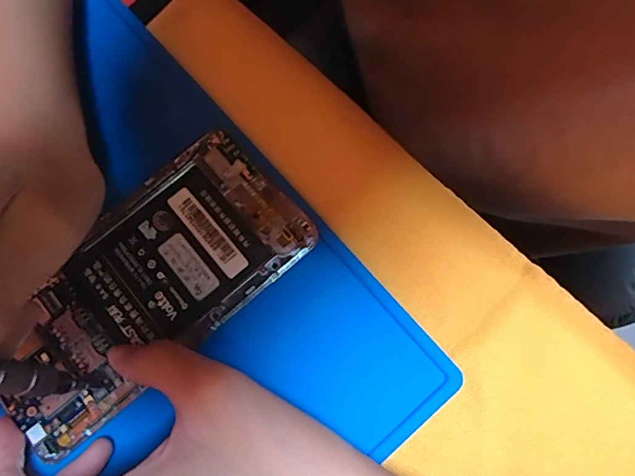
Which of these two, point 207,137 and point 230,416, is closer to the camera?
point 230,416

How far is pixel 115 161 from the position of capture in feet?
0.675

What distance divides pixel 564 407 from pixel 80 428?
0.195m

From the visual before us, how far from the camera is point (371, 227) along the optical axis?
20.2cm

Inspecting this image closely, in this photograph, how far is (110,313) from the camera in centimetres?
18.9

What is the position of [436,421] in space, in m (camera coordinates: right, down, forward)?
(0.047, 0.073, 0.181)

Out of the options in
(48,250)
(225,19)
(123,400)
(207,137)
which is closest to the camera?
(48,250)

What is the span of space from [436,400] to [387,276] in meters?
0.053

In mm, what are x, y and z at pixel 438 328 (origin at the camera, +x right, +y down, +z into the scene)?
(50, 37, 190)

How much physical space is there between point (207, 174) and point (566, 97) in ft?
0.579

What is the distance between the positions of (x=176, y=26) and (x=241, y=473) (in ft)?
0.662

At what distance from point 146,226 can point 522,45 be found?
0.734 feet

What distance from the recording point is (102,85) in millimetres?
217

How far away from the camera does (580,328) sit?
0.666 feet

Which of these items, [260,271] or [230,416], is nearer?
[230,416]

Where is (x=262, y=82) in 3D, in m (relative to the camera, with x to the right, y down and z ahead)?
(-0.026, -0.072, 0.214)

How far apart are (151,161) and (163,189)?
0.015 metres

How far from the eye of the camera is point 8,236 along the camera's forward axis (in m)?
0.124

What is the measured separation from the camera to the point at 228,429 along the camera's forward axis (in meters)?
0.144

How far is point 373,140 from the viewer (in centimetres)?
21.4

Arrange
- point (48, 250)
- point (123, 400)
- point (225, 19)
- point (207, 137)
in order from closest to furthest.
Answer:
point (48, 250)
point (123, 400)
point (207, 137)
point (225, 19)

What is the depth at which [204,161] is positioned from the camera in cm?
20.3

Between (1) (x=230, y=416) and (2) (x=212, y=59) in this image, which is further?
(2) (x=212, y=59)
